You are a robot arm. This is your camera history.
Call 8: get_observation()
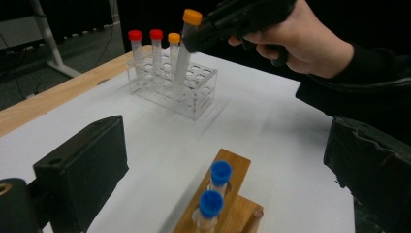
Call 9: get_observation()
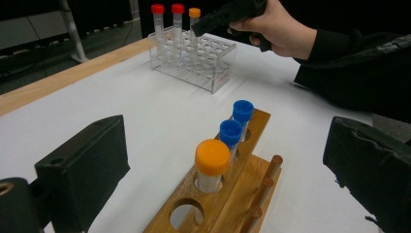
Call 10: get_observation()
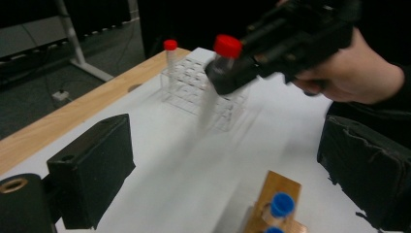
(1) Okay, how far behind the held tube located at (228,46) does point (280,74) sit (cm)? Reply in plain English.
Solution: Measured from the camera, point (280,74) sits behind the held tube located at (228,46) by 37.6 centimetres.
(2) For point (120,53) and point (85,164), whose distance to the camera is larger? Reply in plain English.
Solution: Depth comparison of point (120,53) and point (85,164): the farther is point (120,53).
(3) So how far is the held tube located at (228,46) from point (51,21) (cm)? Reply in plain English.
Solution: distance from the held tube located at (228,46) to point (51,21) is roughly 175.3 centimetres
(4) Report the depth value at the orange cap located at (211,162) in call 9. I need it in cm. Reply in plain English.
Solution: As far as I can tell, the orange cap located at (211,162) in call 9 is 12.1 centimetres from the camera.
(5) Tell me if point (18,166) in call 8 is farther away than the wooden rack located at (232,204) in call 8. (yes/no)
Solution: Yes
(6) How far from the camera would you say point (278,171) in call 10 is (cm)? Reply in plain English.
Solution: Point (278,171) in call 10 appears at a camera distance of 32.8 centimetres.
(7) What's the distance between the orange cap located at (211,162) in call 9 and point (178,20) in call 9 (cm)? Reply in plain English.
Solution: The estimated distance from point (178,20) in call 9 to the orange cap located at (211,162) in call 9 is 34.3 centimetres.
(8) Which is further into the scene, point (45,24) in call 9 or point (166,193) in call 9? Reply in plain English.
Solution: Comparing point (45,24) in call 9 with point (166,193) in call 9, the object at greater depth is point (45,24) in call 9.
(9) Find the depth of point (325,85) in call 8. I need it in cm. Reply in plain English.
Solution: Point (325,85) in call 8 appears at a camera distance of 30.3 centimetres.
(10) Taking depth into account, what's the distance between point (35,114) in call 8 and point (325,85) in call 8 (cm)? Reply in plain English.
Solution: Measured in 3D, the distance from point (35,114) in call 8 to point (325,85) in call 8 is 50.7 centimetres.
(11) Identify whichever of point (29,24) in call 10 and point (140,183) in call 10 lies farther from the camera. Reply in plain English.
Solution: Depth comparison of point (29,24) in call 10 and point (140,183) in call 10: the farther is point (29,24) in call 10.
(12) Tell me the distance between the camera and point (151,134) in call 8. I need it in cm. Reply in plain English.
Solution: The camera is separated from point (151,134) in call 8 by 35.5 centimetres.
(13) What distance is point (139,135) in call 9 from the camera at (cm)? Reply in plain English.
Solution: The camera's distance to point (139,135) in call 9 comes out to 30.5 centimetres.
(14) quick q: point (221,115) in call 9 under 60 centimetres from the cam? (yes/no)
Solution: Yes
